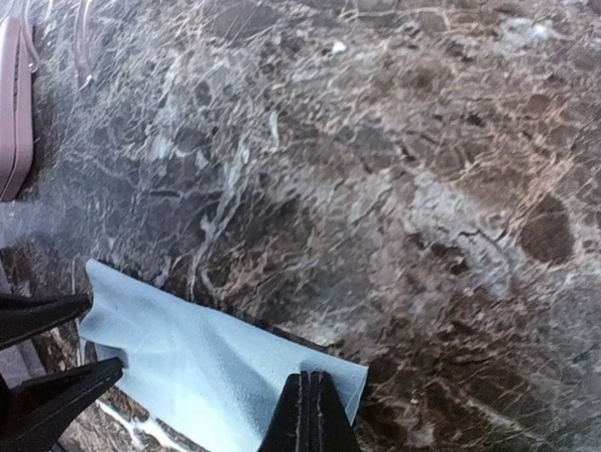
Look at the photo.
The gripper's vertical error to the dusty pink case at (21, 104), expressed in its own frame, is 3 inches up.
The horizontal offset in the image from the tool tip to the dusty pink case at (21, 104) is 8 inches left.
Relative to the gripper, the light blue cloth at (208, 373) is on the left.
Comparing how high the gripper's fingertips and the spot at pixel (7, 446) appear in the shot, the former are higher.
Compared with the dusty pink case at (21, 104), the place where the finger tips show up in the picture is lower.
